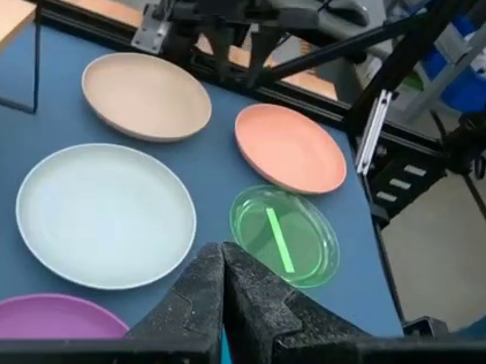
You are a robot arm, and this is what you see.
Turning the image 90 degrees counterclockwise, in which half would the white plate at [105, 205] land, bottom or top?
bottom
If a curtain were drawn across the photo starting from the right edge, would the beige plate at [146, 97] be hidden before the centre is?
no
